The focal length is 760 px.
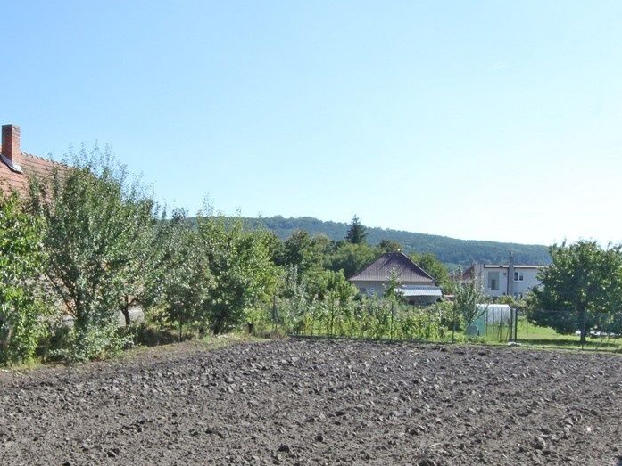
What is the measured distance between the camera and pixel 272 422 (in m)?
8.16

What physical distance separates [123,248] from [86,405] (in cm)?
568

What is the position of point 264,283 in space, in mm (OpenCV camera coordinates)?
(-1209, 1325, 19319)

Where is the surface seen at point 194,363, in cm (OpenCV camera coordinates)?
(-206, 230, 1304)

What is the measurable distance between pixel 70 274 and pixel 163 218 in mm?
4304

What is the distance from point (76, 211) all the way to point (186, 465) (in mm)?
8493

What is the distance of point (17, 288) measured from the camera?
37.4 ft

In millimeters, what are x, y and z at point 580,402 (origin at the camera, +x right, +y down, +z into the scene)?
(3544, 2270, 10215)

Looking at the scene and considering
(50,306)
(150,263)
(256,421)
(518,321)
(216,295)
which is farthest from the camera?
(518,321)

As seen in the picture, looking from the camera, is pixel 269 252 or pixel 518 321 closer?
pixel 269 252

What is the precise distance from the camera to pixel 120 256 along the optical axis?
14.1 metres

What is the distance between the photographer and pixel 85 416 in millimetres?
8148

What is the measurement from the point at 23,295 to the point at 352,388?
5.22 m

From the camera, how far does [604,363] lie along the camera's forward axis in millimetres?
16210

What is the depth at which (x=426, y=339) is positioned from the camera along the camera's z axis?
20815mm

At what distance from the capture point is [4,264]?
1097cm

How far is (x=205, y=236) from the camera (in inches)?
730

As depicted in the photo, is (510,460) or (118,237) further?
(118,237)

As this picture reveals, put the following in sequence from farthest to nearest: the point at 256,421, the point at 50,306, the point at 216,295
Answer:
the point at 216,295 > the point at 50,306 > the point at 256,421

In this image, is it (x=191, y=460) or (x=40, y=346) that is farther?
(x=40, y=346)

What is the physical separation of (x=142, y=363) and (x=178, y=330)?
515 centimetres

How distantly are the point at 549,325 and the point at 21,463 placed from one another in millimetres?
24052

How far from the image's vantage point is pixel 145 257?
588 inches
